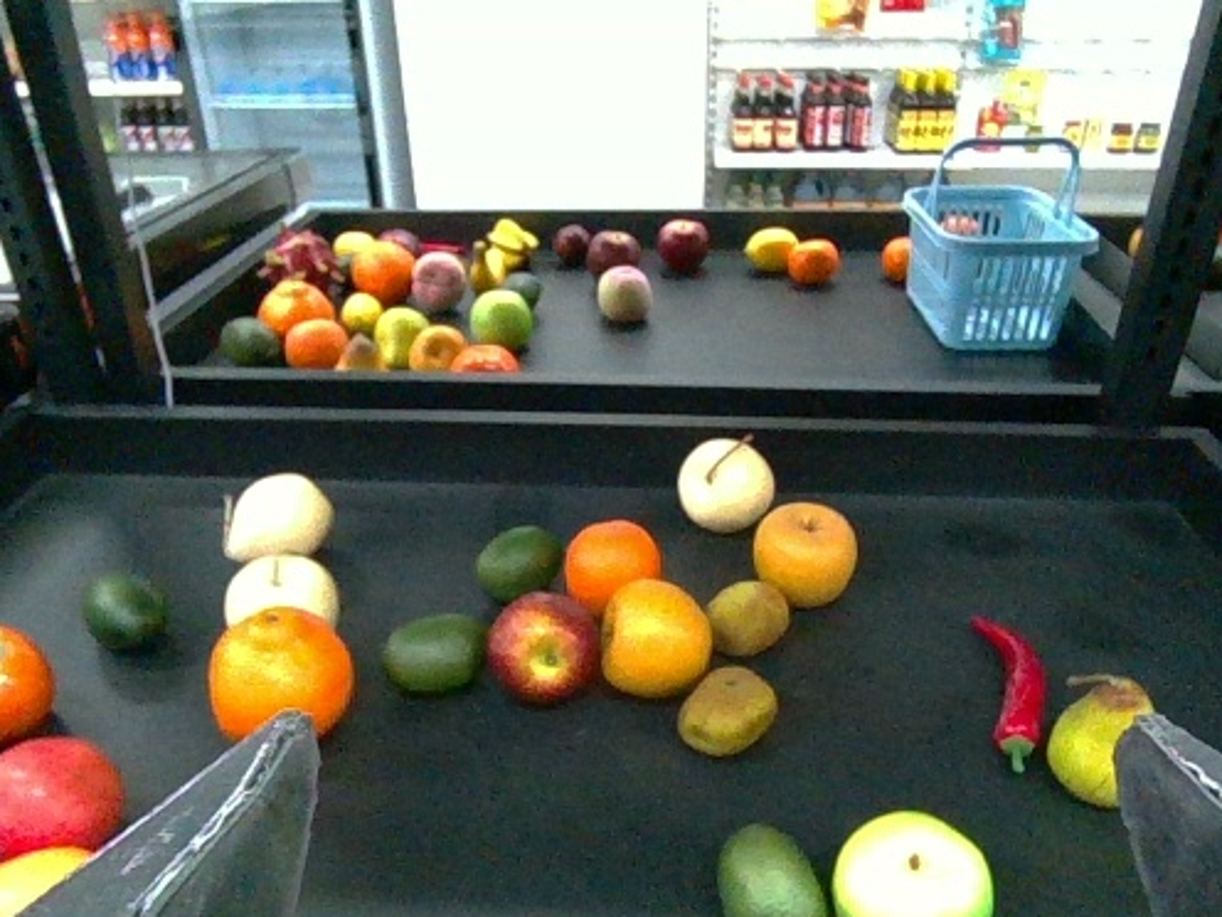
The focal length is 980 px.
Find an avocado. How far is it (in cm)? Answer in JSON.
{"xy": [772, 896], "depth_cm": 52.4}
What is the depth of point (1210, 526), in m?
0.908
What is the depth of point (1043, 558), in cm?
88.9
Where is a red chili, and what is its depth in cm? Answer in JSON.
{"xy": [1011, 688], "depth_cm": 69.8}
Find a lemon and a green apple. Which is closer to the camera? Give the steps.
Lemon: pixel (772, 247), depth ≈ 172.2 cm
Green apple: pixel (912, 896), depth ≈ 50.7 cm
Depths: 50.7 < 172.2
Closer: green apple
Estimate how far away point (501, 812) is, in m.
0.634
